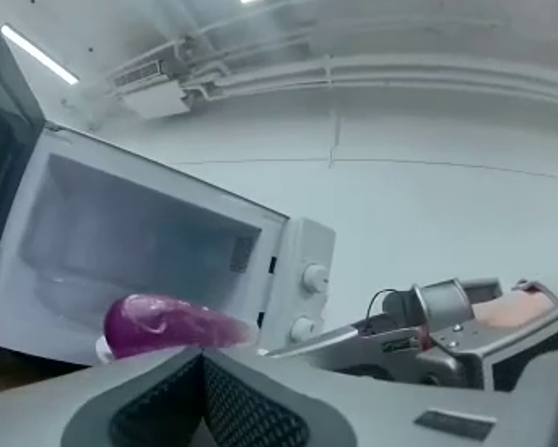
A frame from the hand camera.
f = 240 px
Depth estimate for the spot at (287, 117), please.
8.4 feet
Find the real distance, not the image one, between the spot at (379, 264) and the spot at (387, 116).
4.6 feet
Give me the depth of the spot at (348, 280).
6.3 feet
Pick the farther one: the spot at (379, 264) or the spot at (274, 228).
The spot at (379, 264)
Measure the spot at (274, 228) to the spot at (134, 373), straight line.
1.0 feet
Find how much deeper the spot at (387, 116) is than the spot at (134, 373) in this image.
7.3 feet
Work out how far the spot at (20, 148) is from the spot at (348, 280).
6.6 feet
